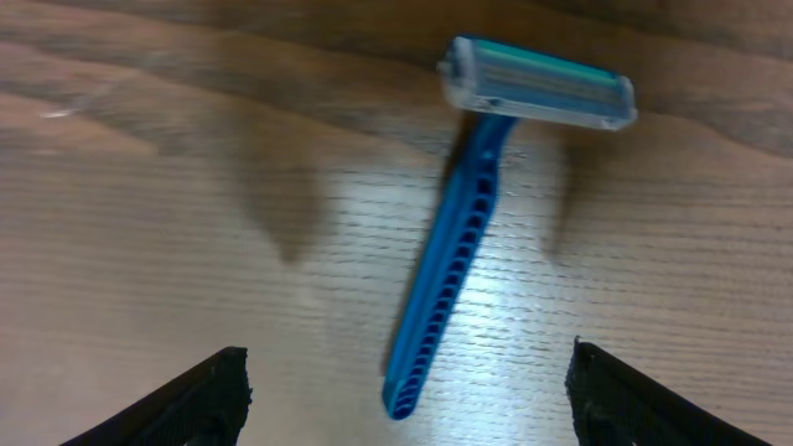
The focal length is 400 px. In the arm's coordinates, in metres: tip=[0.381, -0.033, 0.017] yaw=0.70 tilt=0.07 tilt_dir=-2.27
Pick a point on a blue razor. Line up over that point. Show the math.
Blue razor: at (461, 253)
Where the gripper would land: (402, 300)
Gap right in the image ≈ 0.015 m
Gap up in the image ≈ 0.019 m
Image right, in the arm's axes = (cos(yaw), sin(yaw)) = (cos(0.70), sin(0.70)) = (0.765, 0.644)
Image up, in the arm's axes = (-sin(yaw), cos(yaw)) = (-0.644, 0.765)
Move = gap right × image right + gap up × image up = 0.015 × (0.765, 0.644) + 0.019 × (-0.644, 0.765) = (-0.001, 0.024) m
Target = tip + move = (0.381, -0.033) + (-0.001, 0.024) = (0.380, -0.009) m
Length of the move = √((-0.001)² + 0.024²) = 0.024 m
Lined up to begin with (within 0.02 m)? 0.024 ≥ 0.02, so no
